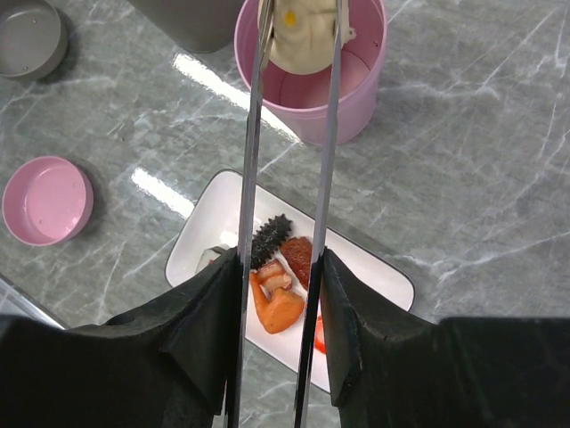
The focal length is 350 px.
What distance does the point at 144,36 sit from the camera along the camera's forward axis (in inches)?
16.73

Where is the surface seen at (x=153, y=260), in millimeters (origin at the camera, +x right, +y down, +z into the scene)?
(-173, 61, 438)

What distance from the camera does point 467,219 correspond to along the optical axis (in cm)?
36.7

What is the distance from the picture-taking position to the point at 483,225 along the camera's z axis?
36.4cm

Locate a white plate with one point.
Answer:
(374, 285)

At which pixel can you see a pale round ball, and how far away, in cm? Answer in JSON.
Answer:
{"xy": [303, 30], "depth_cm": 17.8}

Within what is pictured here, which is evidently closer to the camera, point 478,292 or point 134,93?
point 478,292

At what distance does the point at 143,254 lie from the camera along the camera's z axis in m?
0.440

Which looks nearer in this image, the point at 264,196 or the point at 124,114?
the point at 264,196

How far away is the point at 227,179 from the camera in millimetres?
386

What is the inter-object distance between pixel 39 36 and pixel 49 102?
0.270 feet

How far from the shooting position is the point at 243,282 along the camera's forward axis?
141 millimetres

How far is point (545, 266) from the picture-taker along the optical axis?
35.5 centimetres

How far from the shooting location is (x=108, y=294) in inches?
17.81

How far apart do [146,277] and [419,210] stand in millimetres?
337

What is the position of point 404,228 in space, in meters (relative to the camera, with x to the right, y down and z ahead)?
(0.123, 0.018, 0.379)

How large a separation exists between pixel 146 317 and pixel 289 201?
328 mm

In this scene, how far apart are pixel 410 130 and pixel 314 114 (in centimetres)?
17.0

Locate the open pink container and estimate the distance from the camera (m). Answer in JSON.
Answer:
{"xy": [370, 80], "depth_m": 0.238}

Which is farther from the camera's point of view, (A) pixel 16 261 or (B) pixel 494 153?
(A) pixel 16 261

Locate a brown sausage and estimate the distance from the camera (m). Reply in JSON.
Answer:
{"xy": [298, 259], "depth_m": 0.375}
